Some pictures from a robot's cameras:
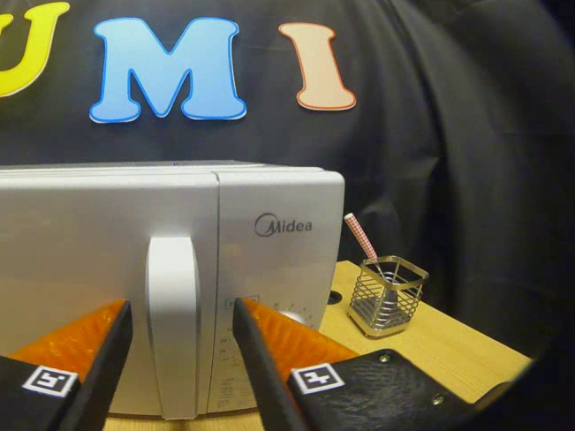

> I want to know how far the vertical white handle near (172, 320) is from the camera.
10.5 cm
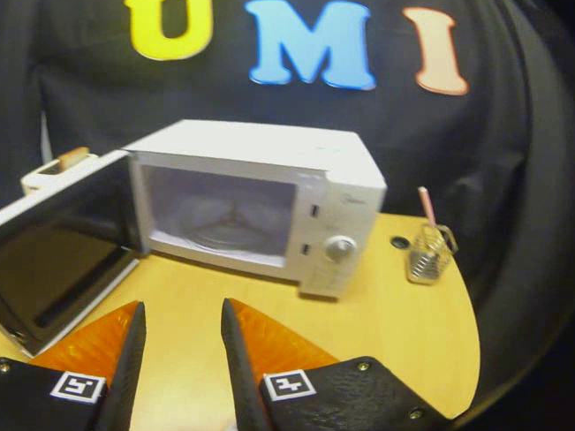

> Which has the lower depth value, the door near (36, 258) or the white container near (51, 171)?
the door
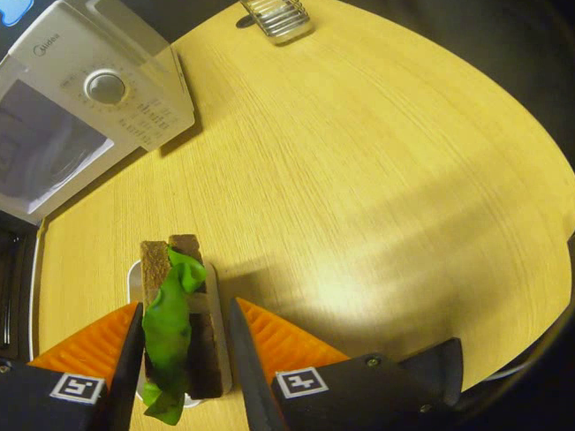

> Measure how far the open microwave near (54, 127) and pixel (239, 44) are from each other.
34.4 cm
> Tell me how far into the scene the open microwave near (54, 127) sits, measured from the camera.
28.7 cm
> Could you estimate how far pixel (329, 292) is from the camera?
20.2 cm
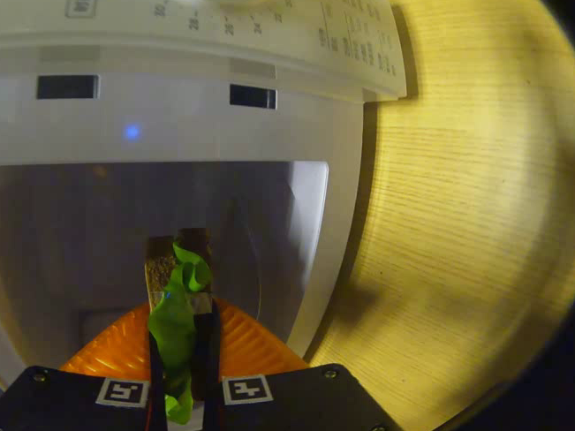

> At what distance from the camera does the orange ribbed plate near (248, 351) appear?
9.3 cm
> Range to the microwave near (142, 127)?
8.9 cm
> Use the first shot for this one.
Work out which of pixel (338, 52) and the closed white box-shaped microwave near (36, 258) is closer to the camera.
the closed white box-shaped microwave near (36, 258)
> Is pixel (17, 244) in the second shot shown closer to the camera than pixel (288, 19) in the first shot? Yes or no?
yes
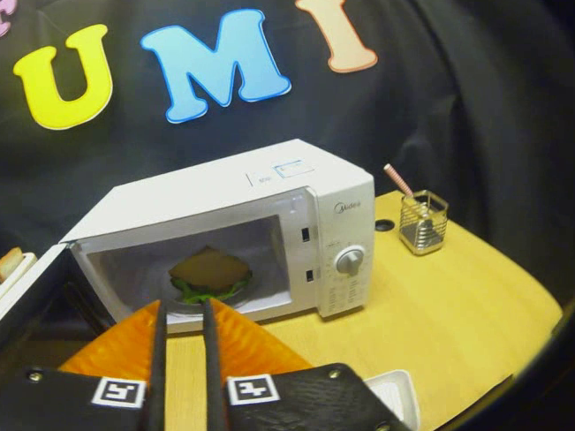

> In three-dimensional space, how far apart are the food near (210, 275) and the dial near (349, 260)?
21.8 cm
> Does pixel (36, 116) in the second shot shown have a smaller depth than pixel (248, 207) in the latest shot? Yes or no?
no
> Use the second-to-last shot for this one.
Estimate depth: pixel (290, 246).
19.2 cm
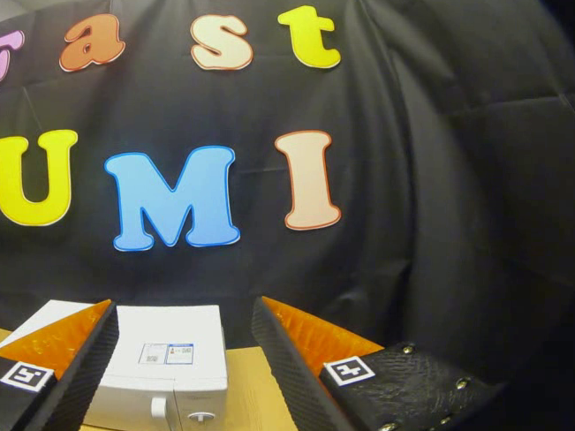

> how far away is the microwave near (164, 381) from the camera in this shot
32.4 cm
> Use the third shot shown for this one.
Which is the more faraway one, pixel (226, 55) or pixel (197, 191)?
pixel (226, 55)
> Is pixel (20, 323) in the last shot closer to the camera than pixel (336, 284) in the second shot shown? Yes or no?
no
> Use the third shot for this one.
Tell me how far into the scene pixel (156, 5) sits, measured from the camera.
43.5 cm
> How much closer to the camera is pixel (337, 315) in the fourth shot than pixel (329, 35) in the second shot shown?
39.5 cm
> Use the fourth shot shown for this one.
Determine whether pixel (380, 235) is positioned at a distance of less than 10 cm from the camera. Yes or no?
no
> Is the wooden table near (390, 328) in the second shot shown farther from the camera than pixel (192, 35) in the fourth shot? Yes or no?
yes
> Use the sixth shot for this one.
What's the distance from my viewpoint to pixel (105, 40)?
56.3 cm
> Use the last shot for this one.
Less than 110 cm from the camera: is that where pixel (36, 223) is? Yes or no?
yes
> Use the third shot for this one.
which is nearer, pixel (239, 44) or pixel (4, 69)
pixel (4, 69)
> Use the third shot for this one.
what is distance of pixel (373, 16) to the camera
30.8 cm
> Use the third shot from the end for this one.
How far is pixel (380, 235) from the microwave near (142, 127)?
16.6 cm
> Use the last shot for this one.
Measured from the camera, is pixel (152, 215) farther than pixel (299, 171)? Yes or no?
no
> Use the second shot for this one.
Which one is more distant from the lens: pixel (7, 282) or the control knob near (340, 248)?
the control knob near (340, 248)
